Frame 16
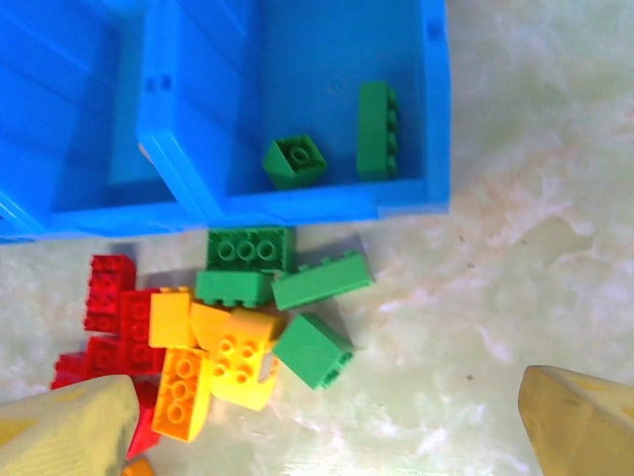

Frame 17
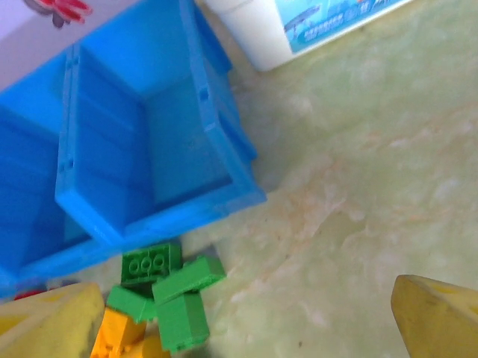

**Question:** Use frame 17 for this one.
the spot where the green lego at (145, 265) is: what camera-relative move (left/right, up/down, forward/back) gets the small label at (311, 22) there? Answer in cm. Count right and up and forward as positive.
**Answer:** [-17.3, -25.1, 1.6]

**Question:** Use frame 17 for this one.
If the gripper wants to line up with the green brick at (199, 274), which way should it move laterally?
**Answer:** left

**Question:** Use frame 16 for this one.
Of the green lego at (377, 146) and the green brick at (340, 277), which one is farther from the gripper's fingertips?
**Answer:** green lego

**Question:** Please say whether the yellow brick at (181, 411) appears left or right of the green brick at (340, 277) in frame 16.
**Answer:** left

